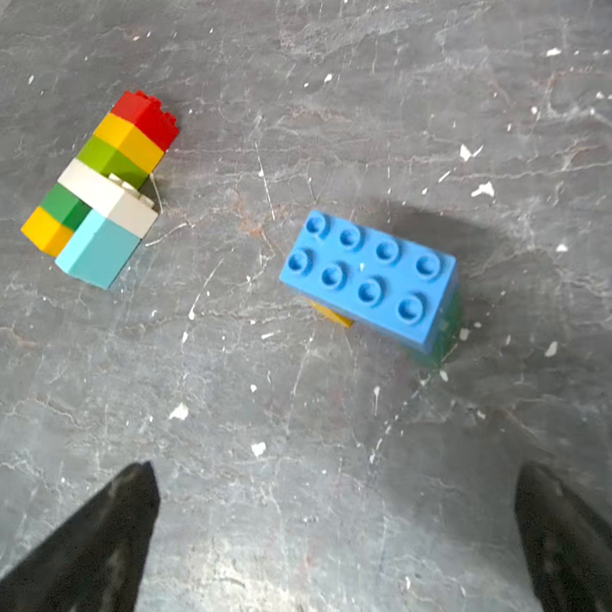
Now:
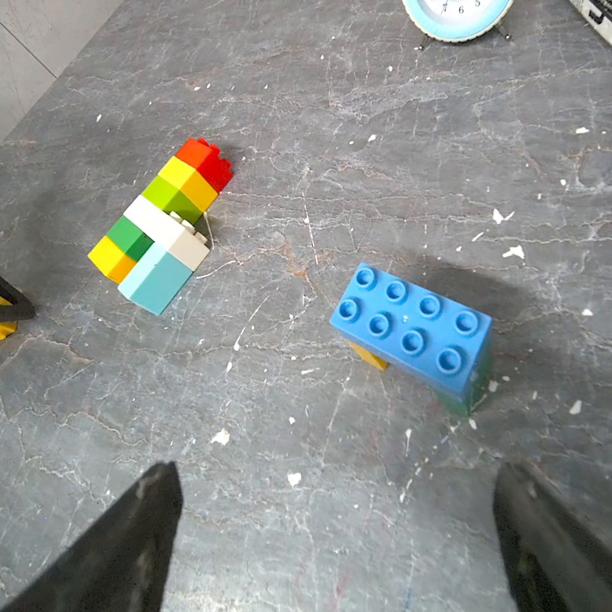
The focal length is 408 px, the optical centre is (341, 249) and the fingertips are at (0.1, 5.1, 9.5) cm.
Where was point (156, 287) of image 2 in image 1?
[99, 258]
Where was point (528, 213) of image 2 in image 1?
[497, 147]
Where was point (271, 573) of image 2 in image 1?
[238, 548]
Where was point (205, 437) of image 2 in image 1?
[162, 414]
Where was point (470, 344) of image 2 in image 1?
[432, 289]
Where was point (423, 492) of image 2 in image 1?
[393, 451]
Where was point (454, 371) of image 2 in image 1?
[416, 320]
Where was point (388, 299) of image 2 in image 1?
[342, 246]
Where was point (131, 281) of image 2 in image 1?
[69, 253]
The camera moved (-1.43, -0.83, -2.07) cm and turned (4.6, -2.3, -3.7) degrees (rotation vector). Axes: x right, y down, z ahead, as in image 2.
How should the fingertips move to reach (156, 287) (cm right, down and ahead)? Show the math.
Match in image 1: (99, 258)
Lens distortion: small
Without the rotation = (99, 258) rotated by (-4.6, 2.3, 3.7) degrees = (119, 275)
Disparity in x = 119 - 156 = -37 px
Pixels from centre = 119 - 341 = -222 px
Depth = (focal length * move right - pixels from centre * move ahead) / disparity = (408 * (-1.43) - (-222) * (-2.07)) / (-37) = (-583.44 - 459.54) / (-37) = -1042.98 / (-37) = 28.2 cm
Right of the camera ≈ -12.7 cm
Down from the camera ≈ 2.4 cm
Offset = (right, down, depth) - fingertips = (-12.7, 2.4, 28.2) - (0.1, 5.1, 9.5) = (-12.8, -2.7, 18.7) cm
Between the fingers? no
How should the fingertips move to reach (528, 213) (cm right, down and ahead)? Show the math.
Match in image 1: (497, 147)
Lens distortion: small, but non-square pixels can throw off triangulation
Depth ≈ 24.1 cm
Right of the camera = (x - centre x) * depth / focal length = (528 - 341) * 24.1 / 408 = 11.0 cm
Down from the camera = (y - centre y) * depth / focal length = (213 - 249) * 24.1 / 408 = -2.1 cm
Offset = (right, down, depth) - fingertips = (11.0, -2.1, 24.1) - (0.1, 5.1, 9.5) = (10.9, -7.2, 14.6) cm
Between the fingers? no
